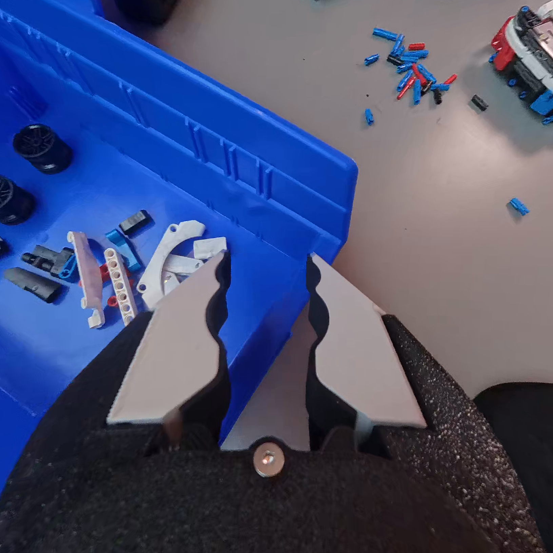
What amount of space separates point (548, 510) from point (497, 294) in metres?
0.133

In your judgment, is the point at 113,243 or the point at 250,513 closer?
the point at 250,513

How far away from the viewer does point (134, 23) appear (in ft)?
0.900

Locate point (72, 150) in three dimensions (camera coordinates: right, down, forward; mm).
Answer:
(-170, -104, 228)

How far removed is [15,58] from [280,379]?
0.974 ft

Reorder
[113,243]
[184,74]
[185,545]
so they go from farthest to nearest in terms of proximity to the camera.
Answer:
[113,243] > [184,74] > [185,545]

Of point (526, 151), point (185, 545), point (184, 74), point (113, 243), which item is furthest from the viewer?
point (526, 151)

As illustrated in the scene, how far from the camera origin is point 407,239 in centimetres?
22.2

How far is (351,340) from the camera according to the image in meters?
0.083

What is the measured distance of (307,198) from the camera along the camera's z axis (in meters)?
0.144

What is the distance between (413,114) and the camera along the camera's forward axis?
0.256 m

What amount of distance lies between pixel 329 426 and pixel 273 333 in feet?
0.243

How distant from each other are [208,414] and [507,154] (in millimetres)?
316

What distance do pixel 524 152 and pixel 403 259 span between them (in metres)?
0.156

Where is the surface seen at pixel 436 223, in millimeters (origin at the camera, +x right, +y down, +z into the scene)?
(130, -42, 226)

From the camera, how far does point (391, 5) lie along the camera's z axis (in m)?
0.294

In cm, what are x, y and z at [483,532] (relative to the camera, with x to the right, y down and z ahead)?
(3.4, 4.3, 4.5)

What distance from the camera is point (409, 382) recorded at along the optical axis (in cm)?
7.1

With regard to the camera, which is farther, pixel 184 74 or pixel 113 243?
pixel 113 243

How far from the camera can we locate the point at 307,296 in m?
0.151

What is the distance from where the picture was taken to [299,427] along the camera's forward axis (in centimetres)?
18.0

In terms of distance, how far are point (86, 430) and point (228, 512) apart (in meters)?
0.037
